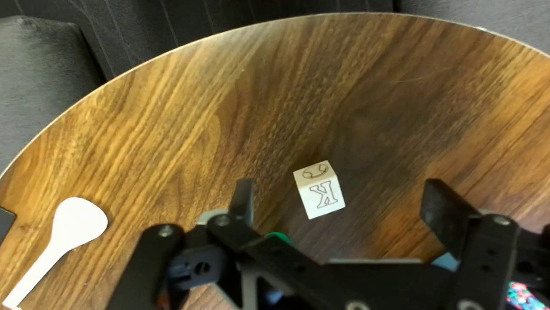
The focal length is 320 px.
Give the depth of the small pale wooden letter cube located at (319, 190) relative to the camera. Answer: Roughly 0.235 metres from the viewpoint.
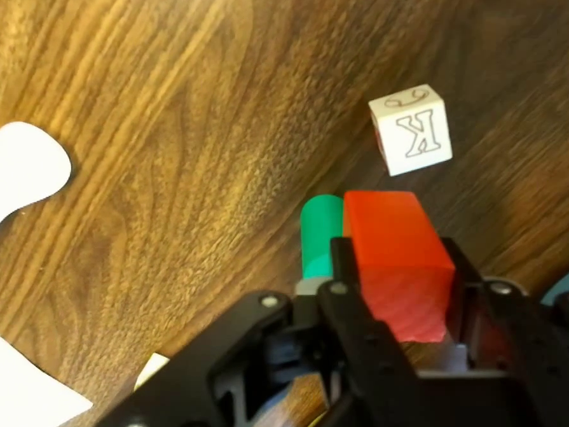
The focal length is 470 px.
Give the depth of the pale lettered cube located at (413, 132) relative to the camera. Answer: Roughly 0.210 metres from the viewpoint.
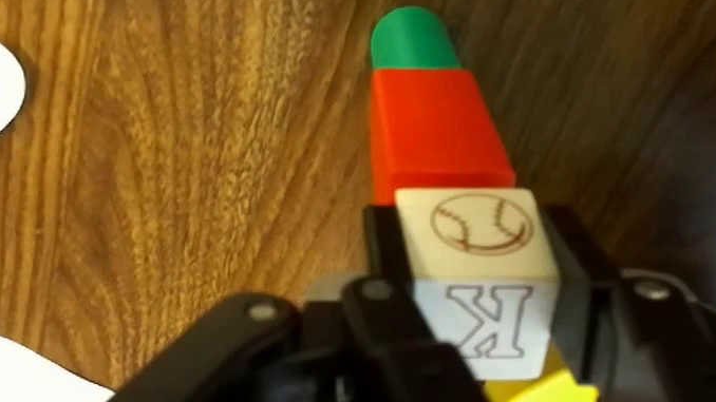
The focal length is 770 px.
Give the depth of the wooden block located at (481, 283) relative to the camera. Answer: Roughly 0.146 metres from the viewpoint.
